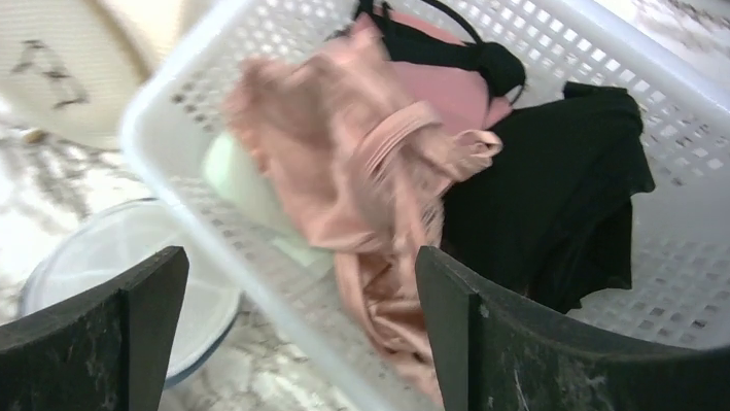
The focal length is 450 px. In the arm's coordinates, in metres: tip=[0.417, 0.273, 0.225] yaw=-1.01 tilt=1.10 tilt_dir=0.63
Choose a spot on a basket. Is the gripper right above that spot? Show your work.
Basket: at (199, 35)
Where the gripper would land: (335, 276)
Offset right in the image ≈ -0.084 m
Offset up in the image ≈ 0.153 m
Image right, in the arm's axes = (cos(yaw), sin(yaw)) = (cos(-1.01), sin(-1.01)) = (0.532, -0.847)
Image up, in the arm's axes = (-sin(yaw), cos(yaw)) = (0.847, 0.532)
Move = offset right × image right + offset up × image up = -0.084 × (0.532, -0.847) + 0.153 × (0.847, 0.532) = (0.085, 0.153) m
Target = tip + move = (0.417, 0.273) + (0.085, 0.153) = (0.502, 0.426) m
Length of the move = √(0.085² + 0.153²) = 0.175 m
Lined up (within 0.02 m)? 0.175 ≥ 0.02, so no
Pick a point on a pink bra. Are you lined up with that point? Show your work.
Pink bra: at (363, 155)
Where the gripper would land: (335, 276)
Offset right in the image ≈ 0.021 m
Offset up in the image ≈ 0.059 m
Image right, in the arm's axes = (cos(yaw), sin(yaw)) = (cos(-1.01), sin(-1.01)) = (0.532, -0.847)
Image up, in the arm's axes = (-sin(yaw), cos(yaw)) = (0.847, 0.532)
Move = offset right × image right + offset up × image up = 0.021 × (0.532, -0.847) + 0.059 × (0.847, 0.532) = (0.061, 0.014) m
Target = tip + move = (0.417, 0.273) + (0.061, 0.014) = (0.478, 0.287) m
Length of the move = √(0.061² + 0.014²) = 0.063 m
Lined up (within 0.02 m)? 0.063 ≥ 0.02, so no
